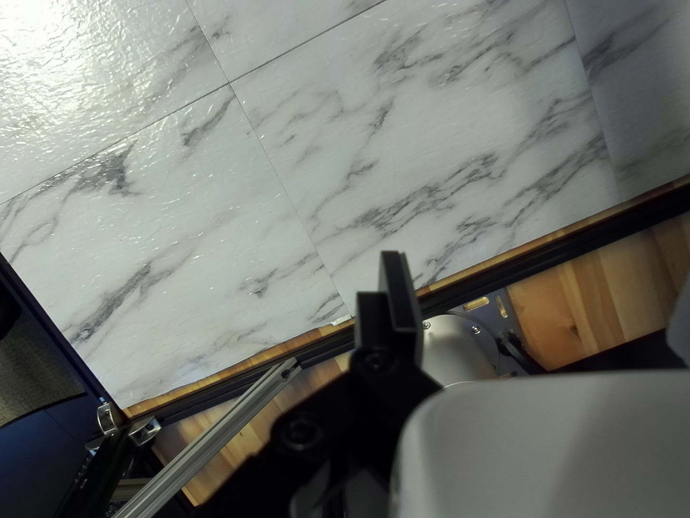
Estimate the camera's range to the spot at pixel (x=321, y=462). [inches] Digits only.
3.7
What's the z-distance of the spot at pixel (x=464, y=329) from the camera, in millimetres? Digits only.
550
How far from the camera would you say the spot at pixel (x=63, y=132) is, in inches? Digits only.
19.3
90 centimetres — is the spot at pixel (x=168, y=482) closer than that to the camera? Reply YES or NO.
YES
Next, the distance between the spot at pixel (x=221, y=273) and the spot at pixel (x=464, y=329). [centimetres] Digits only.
27.1
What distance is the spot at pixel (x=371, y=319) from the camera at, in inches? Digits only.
5.0
